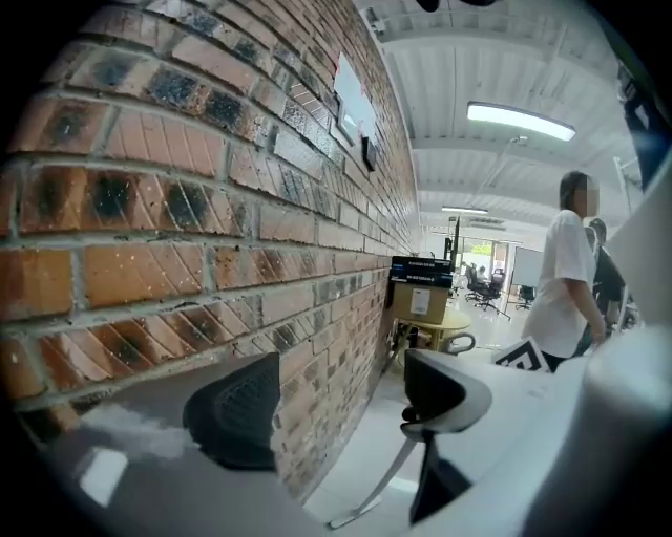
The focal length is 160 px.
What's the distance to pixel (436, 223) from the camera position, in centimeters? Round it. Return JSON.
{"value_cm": 475}

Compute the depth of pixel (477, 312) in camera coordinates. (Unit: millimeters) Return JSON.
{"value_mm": 2826}

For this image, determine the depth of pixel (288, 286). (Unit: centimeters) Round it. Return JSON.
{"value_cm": 24}

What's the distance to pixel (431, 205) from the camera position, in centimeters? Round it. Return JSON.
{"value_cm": 392}

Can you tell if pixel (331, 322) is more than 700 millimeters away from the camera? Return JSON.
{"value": false}

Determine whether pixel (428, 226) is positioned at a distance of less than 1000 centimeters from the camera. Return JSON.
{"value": true}

